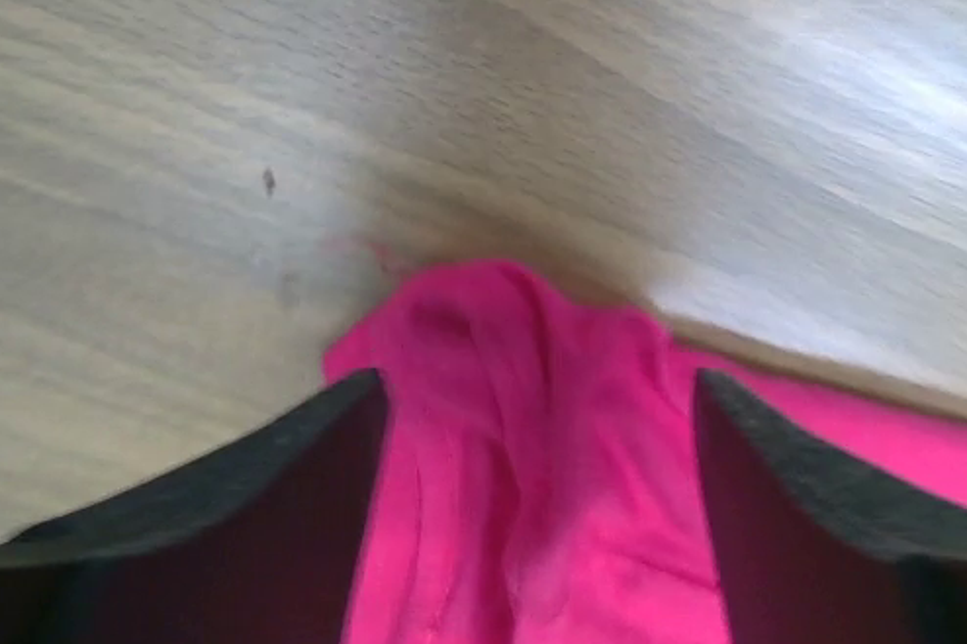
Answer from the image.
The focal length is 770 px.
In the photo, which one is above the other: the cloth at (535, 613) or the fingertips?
the fingertips

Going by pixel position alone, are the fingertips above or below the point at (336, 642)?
above

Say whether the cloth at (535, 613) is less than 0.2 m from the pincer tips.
yes

